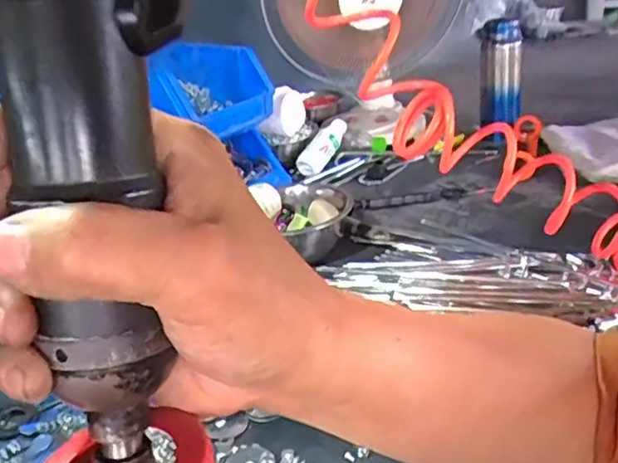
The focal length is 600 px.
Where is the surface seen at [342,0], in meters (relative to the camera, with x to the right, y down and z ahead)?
(0.075, -0.517, 1.345)

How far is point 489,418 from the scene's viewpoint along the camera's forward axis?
0.26m

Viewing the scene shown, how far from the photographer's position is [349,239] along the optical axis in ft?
3.03

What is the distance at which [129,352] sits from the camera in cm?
15.8

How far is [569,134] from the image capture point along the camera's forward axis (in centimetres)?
135.5

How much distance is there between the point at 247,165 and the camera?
1.15 meters

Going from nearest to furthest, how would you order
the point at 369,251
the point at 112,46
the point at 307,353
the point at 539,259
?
1. the point at 112,46
2. the point at 307,353
3. the point at 539,259
4. the point at 369,251

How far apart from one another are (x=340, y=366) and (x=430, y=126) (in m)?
0.47

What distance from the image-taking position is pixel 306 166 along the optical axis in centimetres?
125.1

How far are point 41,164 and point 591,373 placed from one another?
0.25m

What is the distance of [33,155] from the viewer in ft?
0.50

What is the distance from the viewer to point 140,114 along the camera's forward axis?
164mm

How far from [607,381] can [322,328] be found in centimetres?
17.1

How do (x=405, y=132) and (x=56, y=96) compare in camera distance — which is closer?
(x=56, y=96)

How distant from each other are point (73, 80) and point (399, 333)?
131 millimetres

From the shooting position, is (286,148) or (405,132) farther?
(286,148)

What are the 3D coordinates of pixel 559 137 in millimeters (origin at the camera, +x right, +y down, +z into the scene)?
(571, -215, 1372)

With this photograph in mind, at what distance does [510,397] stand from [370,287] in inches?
20.57

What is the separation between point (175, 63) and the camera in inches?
46.28

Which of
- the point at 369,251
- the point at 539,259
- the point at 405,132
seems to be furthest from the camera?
the point at 369,251

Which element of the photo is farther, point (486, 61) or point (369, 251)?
point (486, 61)

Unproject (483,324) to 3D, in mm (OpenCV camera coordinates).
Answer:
(76, 40, 262)

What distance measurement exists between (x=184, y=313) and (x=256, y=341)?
22 millimetres
